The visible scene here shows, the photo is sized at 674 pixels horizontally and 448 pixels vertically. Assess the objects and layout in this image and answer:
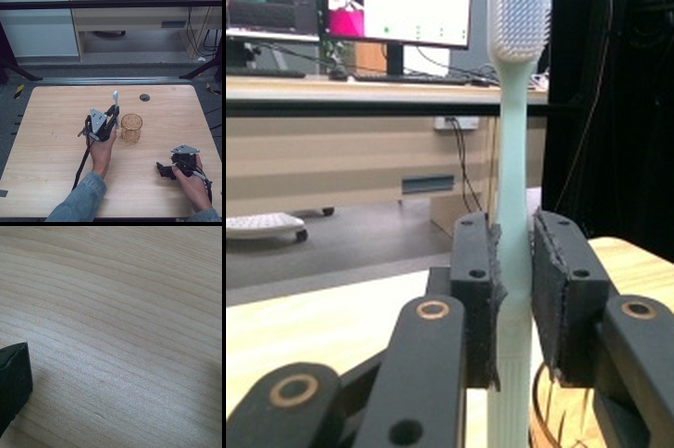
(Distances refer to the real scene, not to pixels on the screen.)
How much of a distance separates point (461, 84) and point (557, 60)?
39.8cm

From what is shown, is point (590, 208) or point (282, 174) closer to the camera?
point (282, 174)

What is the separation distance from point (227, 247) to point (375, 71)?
0.997 meters

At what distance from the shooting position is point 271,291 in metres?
1.487

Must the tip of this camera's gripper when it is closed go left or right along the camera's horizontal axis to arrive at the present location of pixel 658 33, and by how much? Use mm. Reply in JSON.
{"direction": "right", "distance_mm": 629}

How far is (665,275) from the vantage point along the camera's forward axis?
45.4cm

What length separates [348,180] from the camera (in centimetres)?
141.6

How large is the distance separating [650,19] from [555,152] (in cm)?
50.2

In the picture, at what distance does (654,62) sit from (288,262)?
154.6 centimetres

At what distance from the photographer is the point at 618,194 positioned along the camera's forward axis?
1472mm

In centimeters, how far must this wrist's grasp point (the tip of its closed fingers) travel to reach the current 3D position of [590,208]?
145.9

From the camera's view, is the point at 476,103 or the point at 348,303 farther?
the point at 476,103

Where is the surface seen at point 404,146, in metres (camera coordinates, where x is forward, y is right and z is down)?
(1.456, -0.161, -0.276)

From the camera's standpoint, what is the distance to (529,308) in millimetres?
104

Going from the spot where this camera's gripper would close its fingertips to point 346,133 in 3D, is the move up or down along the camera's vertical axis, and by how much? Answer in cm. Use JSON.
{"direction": "up", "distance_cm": 30.7}

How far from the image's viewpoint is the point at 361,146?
139.3 cm

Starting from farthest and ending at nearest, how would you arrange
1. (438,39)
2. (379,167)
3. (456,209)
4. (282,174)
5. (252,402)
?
(456,209)
(438,39)
(379,167)
(282,174)
(252,402)

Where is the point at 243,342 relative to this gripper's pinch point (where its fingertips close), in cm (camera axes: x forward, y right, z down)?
(21.2, -17.7, 8.5)

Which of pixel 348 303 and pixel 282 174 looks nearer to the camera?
pixel 348 303

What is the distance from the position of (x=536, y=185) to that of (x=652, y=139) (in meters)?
0.496

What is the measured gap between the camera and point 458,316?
0.226 ft

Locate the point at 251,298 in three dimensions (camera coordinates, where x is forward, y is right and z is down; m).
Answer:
(1.447, -0.693, 0.258)

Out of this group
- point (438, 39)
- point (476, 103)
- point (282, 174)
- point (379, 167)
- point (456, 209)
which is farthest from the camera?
point (456, 209)

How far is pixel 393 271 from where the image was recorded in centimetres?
164.8

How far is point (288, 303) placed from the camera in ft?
1.241

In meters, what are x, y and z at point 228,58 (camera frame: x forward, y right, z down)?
(1.530, -0.815, -0.610)

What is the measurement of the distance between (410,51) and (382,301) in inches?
62.34
